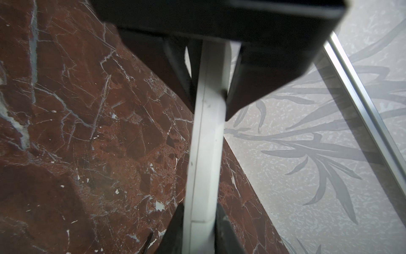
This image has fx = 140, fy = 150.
Starting from the current fingertip position, how should the arm move in the gripper frame to reach the remote control at pixel [206, 154] (centimetres)? Reply in plain English.
The end effector reaches the remote control at pixel [206, 154] with its fingertips after moving 0.5 centimeters to the right, 4.4 centimeters up and 0.2 centimeters back.

